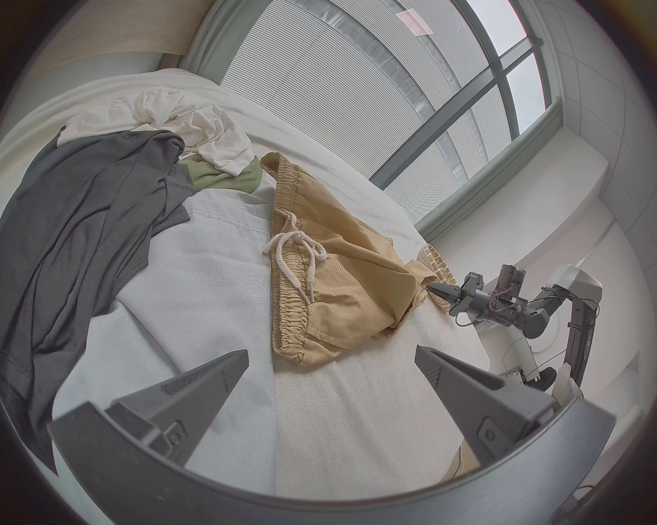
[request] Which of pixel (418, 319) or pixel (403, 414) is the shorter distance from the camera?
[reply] Checking pixel (418, 319) against pixel (403, 414), the one with less depth is pixel (403, 414).
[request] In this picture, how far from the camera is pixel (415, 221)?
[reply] The range from the camera to pixel (415, 221) is 178.9 cm.
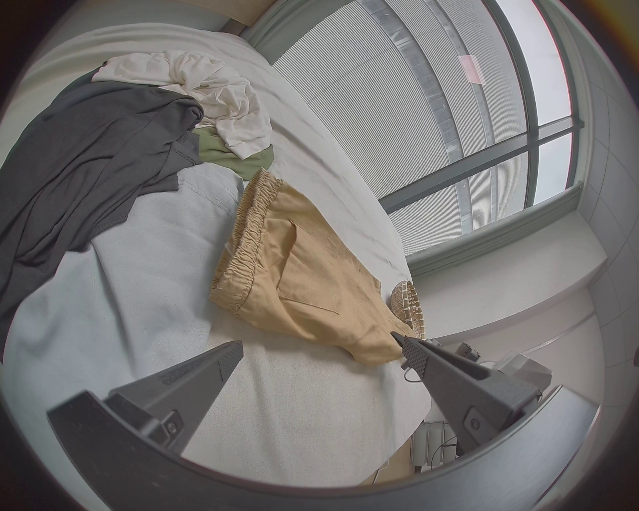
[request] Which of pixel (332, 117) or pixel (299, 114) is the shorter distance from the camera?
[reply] Checking pixel (332, 117) against pixel (299, 114), the one with less depth is pixel (299, 114).
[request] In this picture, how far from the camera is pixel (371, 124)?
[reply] The range from the camera to pixel (371, 124) is 95.6 cm.
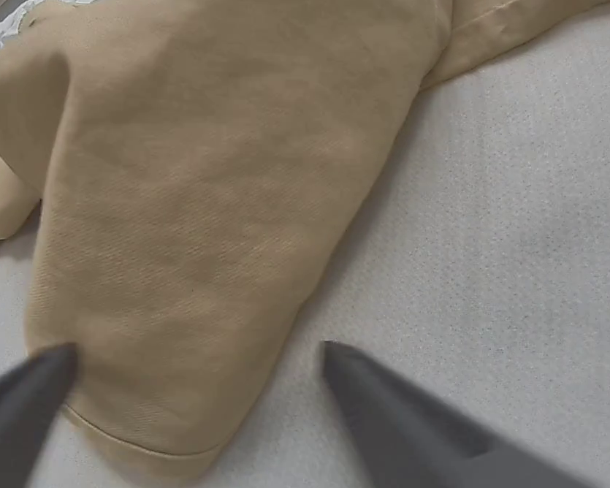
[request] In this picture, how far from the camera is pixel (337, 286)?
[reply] The range from the camera to pixel (337, 286) is 11.8 cm.
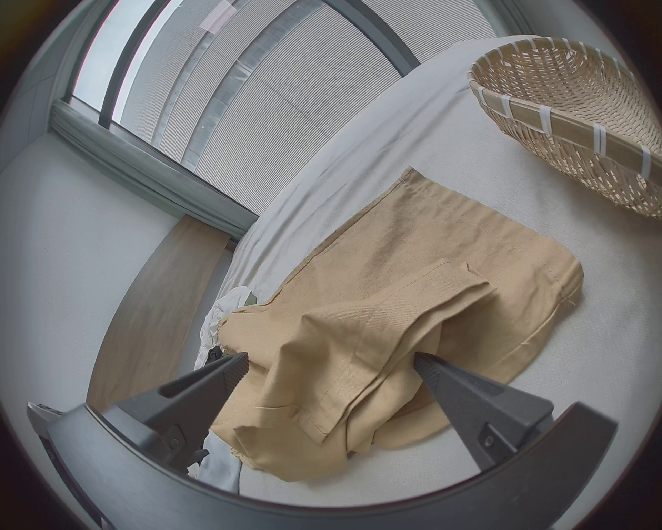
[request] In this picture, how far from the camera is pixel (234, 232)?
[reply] The range from the camera to pixel (234, 232) is 122.2 cm.
